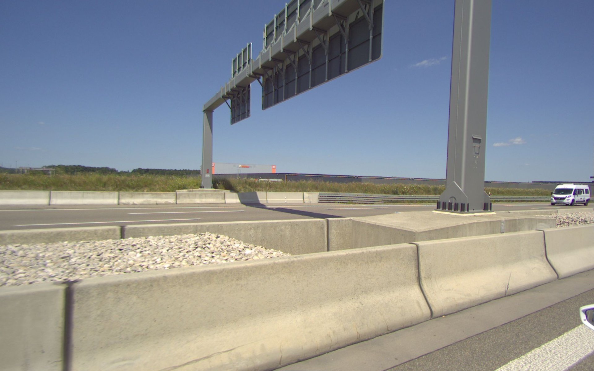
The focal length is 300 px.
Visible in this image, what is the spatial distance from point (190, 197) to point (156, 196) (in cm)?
229

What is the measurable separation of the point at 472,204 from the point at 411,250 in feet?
10.8

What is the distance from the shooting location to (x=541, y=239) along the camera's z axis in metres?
5.64

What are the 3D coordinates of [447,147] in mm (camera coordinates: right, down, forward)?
(3013, -798, 6203)

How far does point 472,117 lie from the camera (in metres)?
6.09

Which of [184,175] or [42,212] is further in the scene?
[184,175]

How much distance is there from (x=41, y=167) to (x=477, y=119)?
26427 mm

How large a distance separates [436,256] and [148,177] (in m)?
24.5

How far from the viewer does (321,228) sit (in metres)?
5.88

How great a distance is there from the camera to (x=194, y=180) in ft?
84.1

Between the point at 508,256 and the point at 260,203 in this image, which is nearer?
the point at 508,256

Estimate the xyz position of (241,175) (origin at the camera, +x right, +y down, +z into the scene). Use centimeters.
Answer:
(-536, -109, 2828)

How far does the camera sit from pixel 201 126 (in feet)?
80.4

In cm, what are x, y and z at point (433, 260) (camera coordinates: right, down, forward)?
(176, 91, 400)

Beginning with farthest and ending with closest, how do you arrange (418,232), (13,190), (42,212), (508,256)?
(13,190)
(42,212)
(508,256)
(418,232)

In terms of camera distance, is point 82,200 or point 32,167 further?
point 32,167

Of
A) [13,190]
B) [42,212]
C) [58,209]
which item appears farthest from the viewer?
[13,190]

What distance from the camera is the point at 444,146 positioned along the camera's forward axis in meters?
6.30

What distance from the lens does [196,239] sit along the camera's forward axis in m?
3.89

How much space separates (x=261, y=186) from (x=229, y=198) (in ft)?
17.3

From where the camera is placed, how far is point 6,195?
17165mm

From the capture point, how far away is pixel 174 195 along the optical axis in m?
21.7

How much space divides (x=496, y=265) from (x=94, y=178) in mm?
25168
